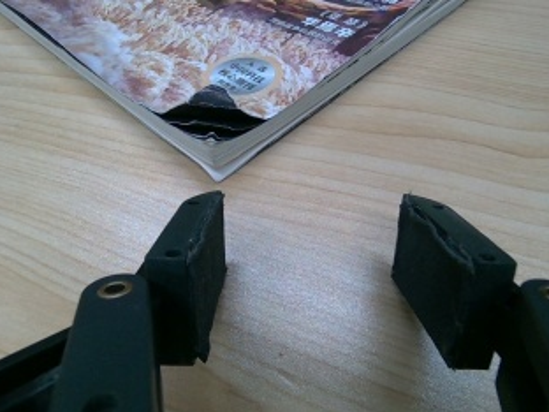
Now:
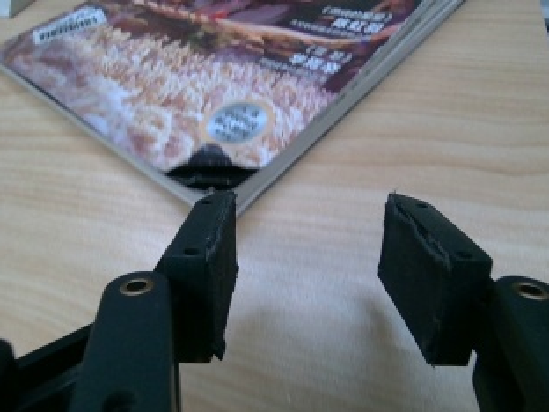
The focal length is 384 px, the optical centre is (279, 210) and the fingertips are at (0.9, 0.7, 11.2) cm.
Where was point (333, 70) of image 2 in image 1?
[347, 34]
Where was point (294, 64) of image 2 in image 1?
[307, 25]
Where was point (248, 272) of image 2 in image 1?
[245, 227]
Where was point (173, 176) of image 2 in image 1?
[169, 120]
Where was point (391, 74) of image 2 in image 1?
[404, 50]
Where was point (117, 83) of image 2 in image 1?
[116, 26]
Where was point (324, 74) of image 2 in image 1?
[338, 38]
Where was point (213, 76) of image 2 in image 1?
[220, 30]
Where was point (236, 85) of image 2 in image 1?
[244, 40]
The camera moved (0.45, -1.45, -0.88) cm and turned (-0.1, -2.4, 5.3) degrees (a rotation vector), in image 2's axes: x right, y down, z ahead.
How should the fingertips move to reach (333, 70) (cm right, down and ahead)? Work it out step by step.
Match in image 1: (347, 34)
Lens distortion: small
Without the rotation = (347, 34) rotated by (0.1, 2.4, -5.3) degrees = (347, 26)
Shift in y = 26 - 70 = -44 px
Pixels from centre = 26 - 210 = -184 px
Depth = (focal length * move down - pixels from centre * move ahead) / shift = (384 * (-1.45) - (-184) * (-0.88)) / (-44) = (-556.8 - 161.92) / (-44) = -718.72 / (-44) = 16.3 cm
Right of the camera = (x - centre x) * depth / focal length = (333 - 279) * 16.3 / 384 = 2.3 cm
Down from the camera = (y - centre y) * depth / focal length = (70 - 210) * 16.3 / 384 = -5.9 cm
From the fingertips = (right, down, depth) - fingertips = (2.3, -5.9, 16.3) - (0.9, 0.7, 11.2) = (1.4, -6.6, 5.1) cm
Would the fingertips close on that exact spot? no
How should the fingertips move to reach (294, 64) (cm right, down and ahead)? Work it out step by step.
Match in image 1: (307, 25)
Lens distortion: small
Without the rotation = (307, 25) rotated by (0.1, 2.4, -5.3) degrees = (306, 21)
Shift in y = 21 - 64 = -43 px
Pixels from centre = 21 - 210 = -189 px
Depth = (focal length * move down - pixels from centre * move ahead) / shift = (384 * (-1.45) - (-189) * (-0.88)) / (-43) = (-556.8 - 166.32) / (-43) = -723.12 / (-43) = 16.8 cm
Right of the camera = (x - centre x) * depth / focal length = (294 - 279) * 16.8 / 384 = 0.7 cm
Down from the camera = (y - centre y) * depth / focal length = (64 - 210) * 16.8 / 384 = -6.4 cm
From the fingertips = (right, down, depth) - fingertips = (0.7, -6.4, 16.8) - (0.9, 0.7, 11.2) = (-0.2, -7.1, 5.6) cm
Would the fingertips close on that exact spot? no
